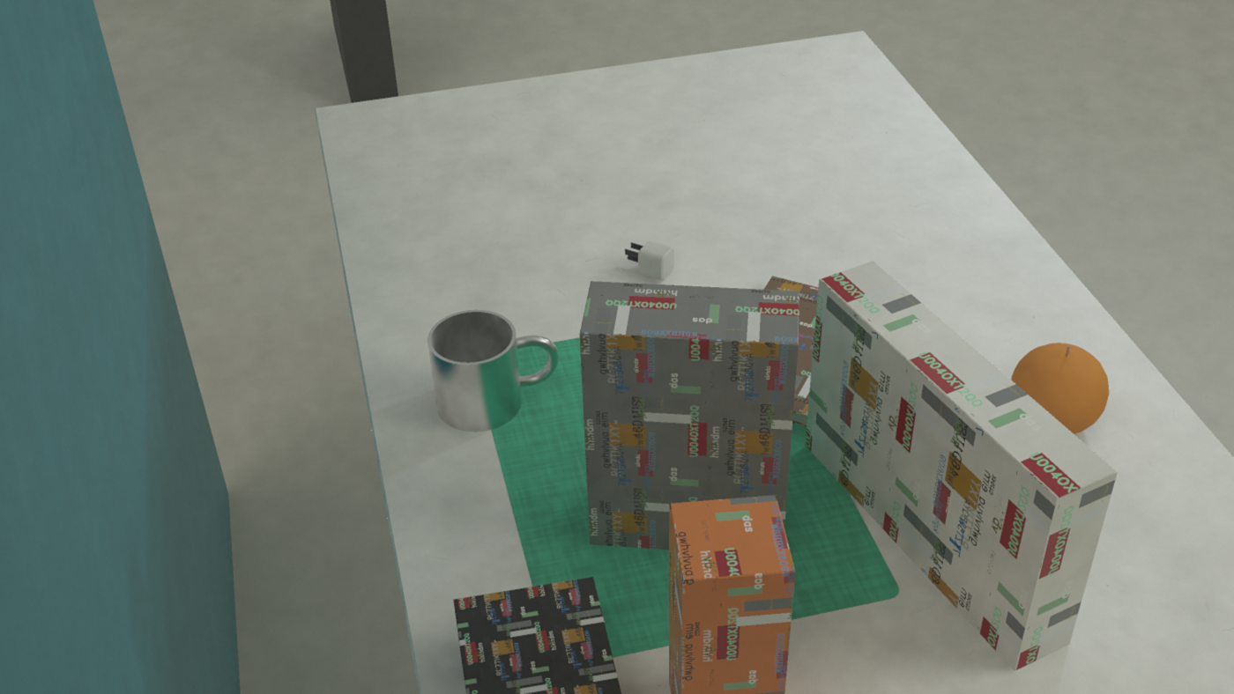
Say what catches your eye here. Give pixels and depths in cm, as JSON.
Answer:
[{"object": "box", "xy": [955, 463], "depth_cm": 102.6}]

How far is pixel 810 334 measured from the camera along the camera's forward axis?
133.4 cm

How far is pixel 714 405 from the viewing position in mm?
1039

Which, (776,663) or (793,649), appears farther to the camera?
(793,649)

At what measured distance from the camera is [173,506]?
4.936 feet

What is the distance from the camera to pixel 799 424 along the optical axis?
1255 millimetres

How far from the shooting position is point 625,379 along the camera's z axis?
1.032 m

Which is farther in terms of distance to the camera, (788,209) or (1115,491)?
(788,209)

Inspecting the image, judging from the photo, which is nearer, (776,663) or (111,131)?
(776,663)

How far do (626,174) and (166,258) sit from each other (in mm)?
1262

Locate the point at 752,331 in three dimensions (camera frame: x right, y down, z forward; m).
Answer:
(0.096, -0.011, 1.006)

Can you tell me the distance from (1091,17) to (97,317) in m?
2.583

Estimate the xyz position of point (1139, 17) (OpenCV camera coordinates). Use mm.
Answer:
(1180, -746, 3197)

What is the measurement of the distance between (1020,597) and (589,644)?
0.308 metres

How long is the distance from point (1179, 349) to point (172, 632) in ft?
5.405

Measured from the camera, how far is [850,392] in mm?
1132

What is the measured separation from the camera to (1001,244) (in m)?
1.464

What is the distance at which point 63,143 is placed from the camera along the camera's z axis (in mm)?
1237
